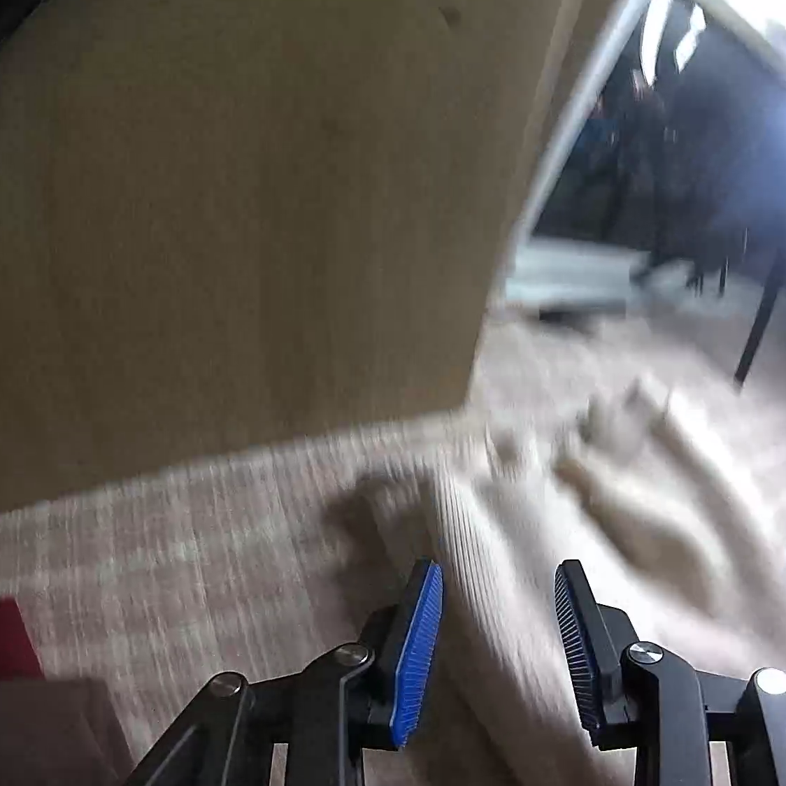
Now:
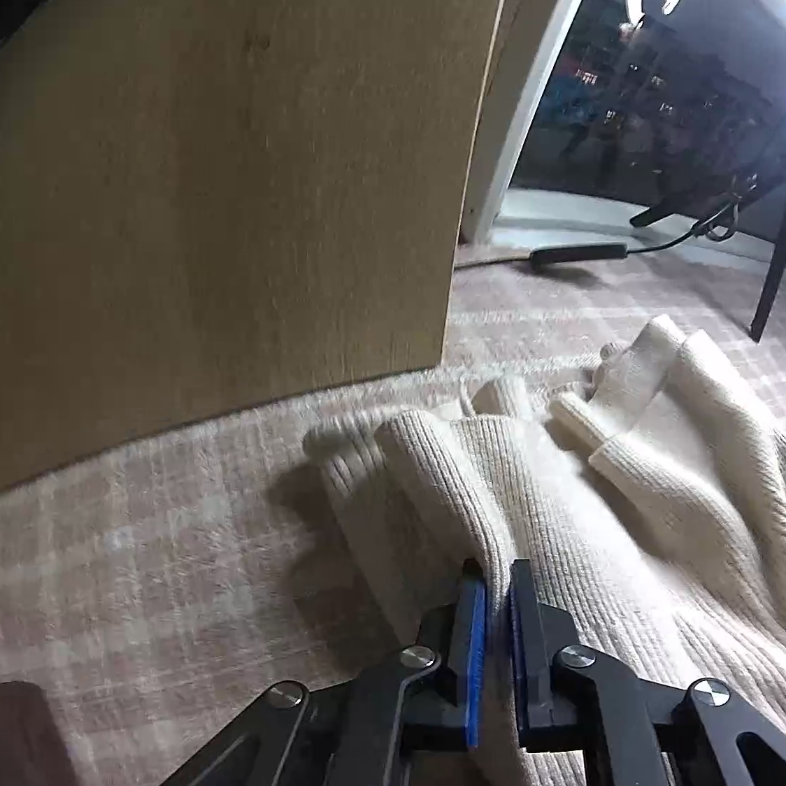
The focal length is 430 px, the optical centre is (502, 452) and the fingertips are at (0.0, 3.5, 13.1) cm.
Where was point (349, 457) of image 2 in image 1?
[396, 495]
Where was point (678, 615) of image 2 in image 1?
[661, 632]
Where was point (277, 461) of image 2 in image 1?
[329, 492]
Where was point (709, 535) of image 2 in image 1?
[689, 565]
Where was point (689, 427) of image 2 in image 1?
[672, 472]
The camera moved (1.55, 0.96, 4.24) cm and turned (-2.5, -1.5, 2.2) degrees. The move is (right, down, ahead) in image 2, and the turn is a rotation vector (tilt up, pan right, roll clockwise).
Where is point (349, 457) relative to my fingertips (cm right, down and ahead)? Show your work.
Same point in image 1: (396, 495)
Lens distortion: too large to triangulate
Depth by eye ≈ 15.4 cm
Right of the camera ≈ -5.8 cm
Down from the camera ≈ 0.2 cm
Offset = (right, down, depth) - fingertips = (-5.8, 0.2, 15.4) - (0.0, 3.5, 13.1) = (-5.8, -3.3, 2.3) cm
Between the fingers? no
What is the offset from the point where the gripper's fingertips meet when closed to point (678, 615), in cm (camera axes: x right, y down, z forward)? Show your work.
Same point in image 1: (661, 632)
Lens distortion: too large to triangulate
Depth by eye ≈ 14.6 cm
Right of the camera ≈ 6.7 cm
Down from the camera ≈ 6.2 cm
Offset = (right, down, depth) - fingertips = (6.7, 6.2, 14.6) - (0.0, 3.5, 13.1) = (6.7, 2.7, 1.5) cm
Between the fingers? no
